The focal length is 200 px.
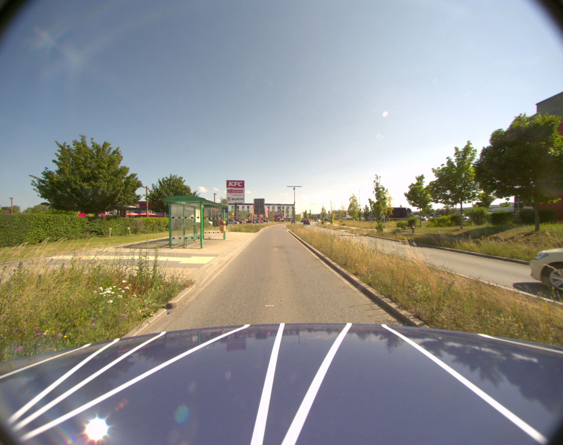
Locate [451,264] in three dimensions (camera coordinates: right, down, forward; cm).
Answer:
(646, 153, 759)

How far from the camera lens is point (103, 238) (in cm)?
1311

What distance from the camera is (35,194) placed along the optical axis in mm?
11392

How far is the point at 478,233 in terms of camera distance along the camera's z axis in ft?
53.8

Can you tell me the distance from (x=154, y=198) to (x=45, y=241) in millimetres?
13503

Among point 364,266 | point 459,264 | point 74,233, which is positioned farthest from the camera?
point 74,233

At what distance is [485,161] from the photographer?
13.9 meters

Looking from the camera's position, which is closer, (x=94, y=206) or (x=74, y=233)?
(x=74, y=233)

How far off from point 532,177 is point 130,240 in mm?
27108

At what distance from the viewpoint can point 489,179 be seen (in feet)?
48.1

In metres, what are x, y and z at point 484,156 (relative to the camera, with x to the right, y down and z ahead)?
(15.01, -5.10, 14.74)

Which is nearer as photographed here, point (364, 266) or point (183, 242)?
point (364, 266)

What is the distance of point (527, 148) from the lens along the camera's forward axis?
1214cm

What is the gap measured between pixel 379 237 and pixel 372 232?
1.90 meters

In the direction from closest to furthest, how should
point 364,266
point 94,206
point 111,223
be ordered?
1. point 364,266
2. point 94,206
3. point 111,223

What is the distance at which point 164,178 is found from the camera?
23099mm

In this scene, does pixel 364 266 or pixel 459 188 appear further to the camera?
pixel 459 188

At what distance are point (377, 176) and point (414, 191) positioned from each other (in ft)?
22.5

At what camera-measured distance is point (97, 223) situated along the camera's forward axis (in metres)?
12.7

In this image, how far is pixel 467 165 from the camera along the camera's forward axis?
58.8 ft

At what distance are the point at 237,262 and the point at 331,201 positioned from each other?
105ft

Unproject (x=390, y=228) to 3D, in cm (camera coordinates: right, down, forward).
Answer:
(1573, 50, 2890)

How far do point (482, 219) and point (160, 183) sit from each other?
119ft
